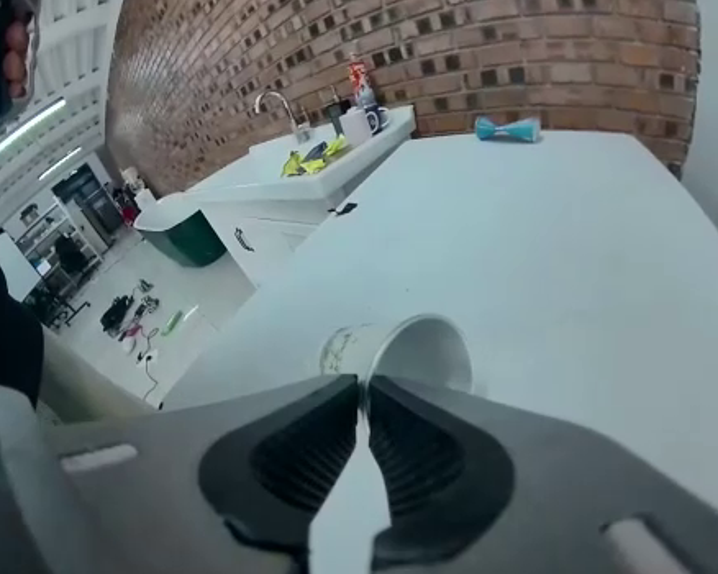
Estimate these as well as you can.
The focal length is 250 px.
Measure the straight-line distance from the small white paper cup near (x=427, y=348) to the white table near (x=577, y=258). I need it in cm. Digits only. 21.2
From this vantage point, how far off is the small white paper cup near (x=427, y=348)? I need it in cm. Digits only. 13.7
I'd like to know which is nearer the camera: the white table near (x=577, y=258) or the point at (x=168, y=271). white table near (x=577, y=258)
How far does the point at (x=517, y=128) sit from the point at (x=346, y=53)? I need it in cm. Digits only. 63.2
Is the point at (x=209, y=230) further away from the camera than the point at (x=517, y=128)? Yes.
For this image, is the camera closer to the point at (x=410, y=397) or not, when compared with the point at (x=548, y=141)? Yes.
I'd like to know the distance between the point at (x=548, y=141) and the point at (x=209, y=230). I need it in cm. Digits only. 241.9
